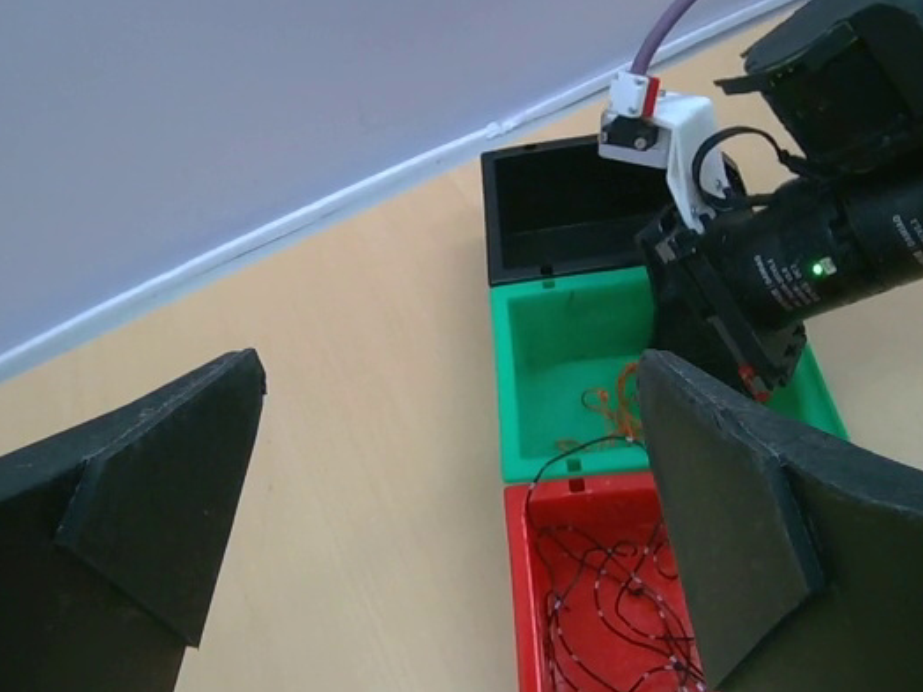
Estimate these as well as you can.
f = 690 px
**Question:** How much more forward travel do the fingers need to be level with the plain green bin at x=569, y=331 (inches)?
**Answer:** 6.2

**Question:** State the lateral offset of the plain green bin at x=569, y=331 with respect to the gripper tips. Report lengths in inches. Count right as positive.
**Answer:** 2.5

